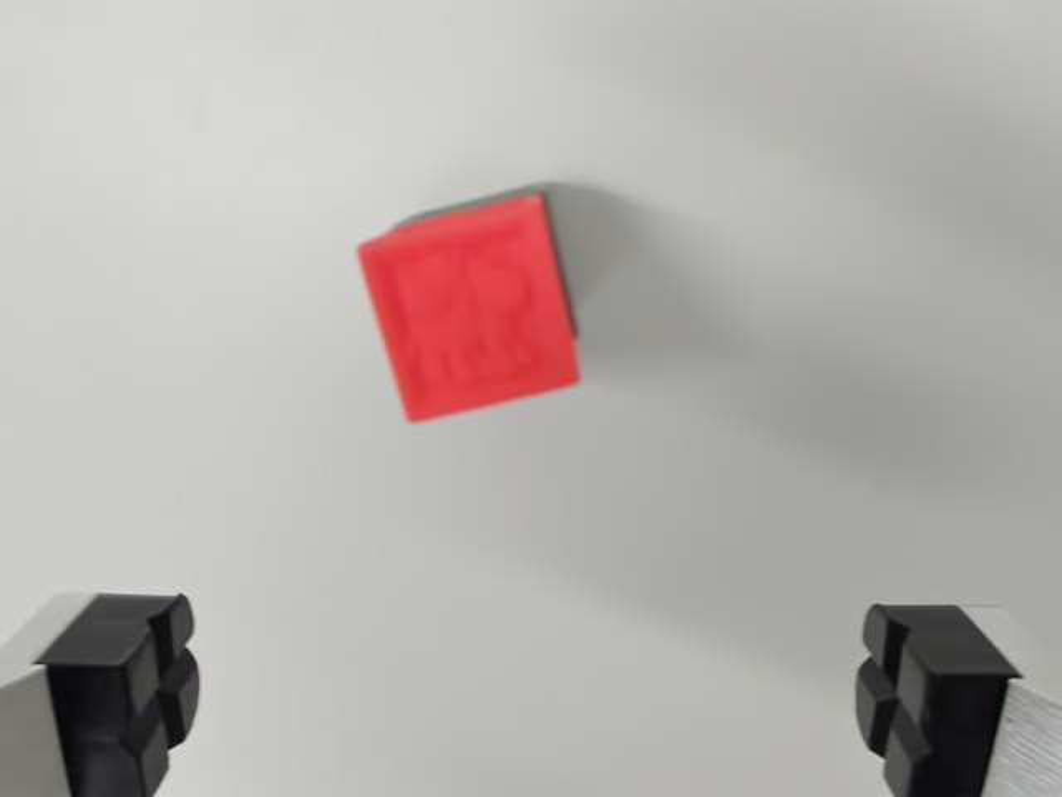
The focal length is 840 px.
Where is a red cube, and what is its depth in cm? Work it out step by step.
Position in the image: (467, 286)
Edges: (381, 328), (563, 284)
Apparent size = sqrt((563 - 381)^2 + (328 - 284)^2) = 187 px
Real size ≈ 5.5 cm
Distance from the camera = focal length * real size / apparent size = 840 * 5.5 / 187 = 24.7 cm
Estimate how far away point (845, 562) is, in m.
0.38
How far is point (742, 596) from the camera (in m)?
0.38
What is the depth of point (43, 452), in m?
0.37
